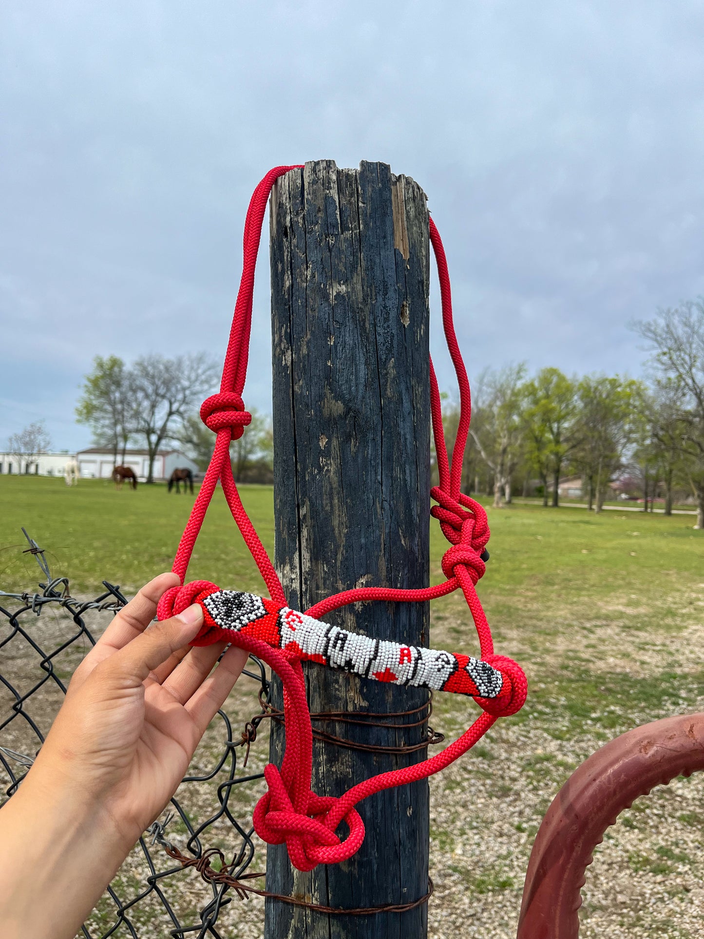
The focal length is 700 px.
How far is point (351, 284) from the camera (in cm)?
49.2
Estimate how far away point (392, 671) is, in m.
0.484
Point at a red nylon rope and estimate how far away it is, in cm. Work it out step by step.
Location: (457, 566)
Edges: (299, 166), (350, 853)
Size in pixels = √((350 - 299)² + (853 - 166)²) = 689 px
True size ≈ 48.0 cm
Depth = focal length · true size / size in pixels = 700 · 48.0 / 689 = 48.8 cm
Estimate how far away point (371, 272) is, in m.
0.492
